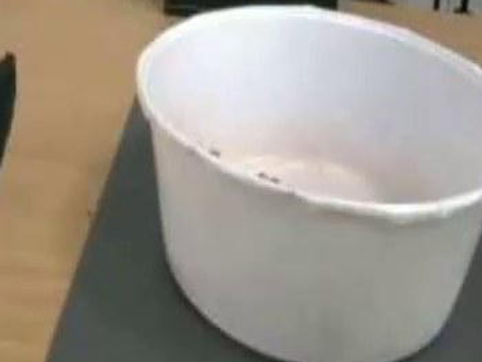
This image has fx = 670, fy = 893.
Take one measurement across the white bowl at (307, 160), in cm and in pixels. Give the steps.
Real size ≈ 21.1 cm
Edges: (224, 329), (377, 22)
Size in pixels = √((377 − 224)² + (329 − 22)²) = 343 px
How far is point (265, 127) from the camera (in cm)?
49.8
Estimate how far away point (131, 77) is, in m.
0.622
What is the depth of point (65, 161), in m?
0.500
